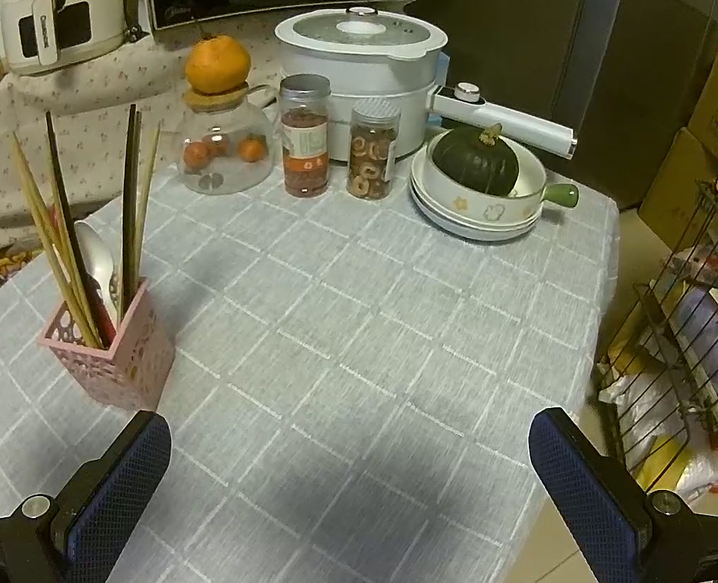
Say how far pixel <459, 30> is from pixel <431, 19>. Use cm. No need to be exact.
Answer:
11 centimetres
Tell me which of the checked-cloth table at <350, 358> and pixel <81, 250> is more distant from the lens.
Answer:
the checked-cloth table at <350, 358>
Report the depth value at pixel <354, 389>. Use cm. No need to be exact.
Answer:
37 centimetres
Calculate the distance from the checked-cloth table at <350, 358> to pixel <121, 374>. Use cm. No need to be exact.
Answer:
20 centimetres
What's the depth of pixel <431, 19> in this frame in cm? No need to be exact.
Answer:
86 centimetres
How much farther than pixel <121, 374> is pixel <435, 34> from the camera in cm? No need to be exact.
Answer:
23 centimetres
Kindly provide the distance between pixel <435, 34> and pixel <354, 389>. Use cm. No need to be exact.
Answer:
47 centimetres
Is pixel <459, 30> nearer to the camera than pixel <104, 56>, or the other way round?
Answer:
pixel <104, 56>
